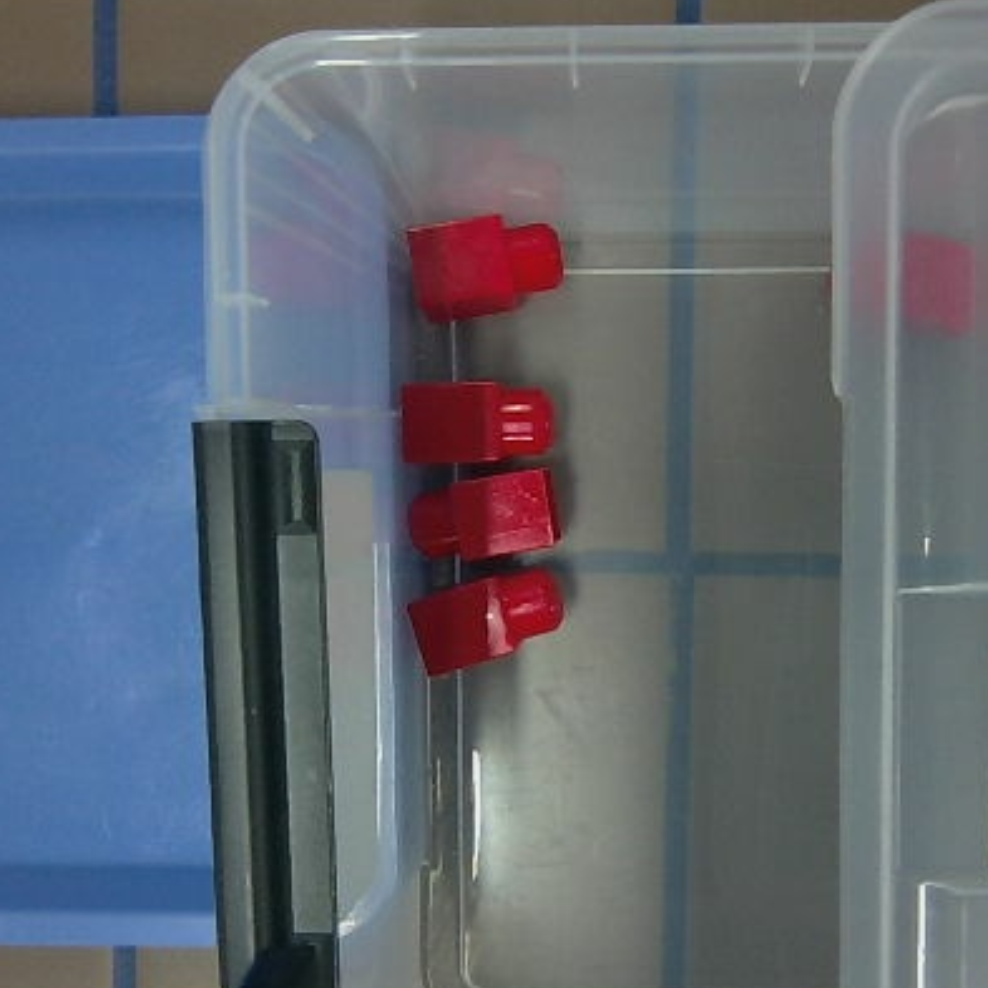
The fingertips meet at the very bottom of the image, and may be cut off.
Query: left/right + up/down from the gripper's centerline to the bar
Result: Left 0.05 m, up 0.07 m.
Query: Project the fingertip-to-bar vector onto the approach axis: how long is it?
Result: Around 0.29 m.
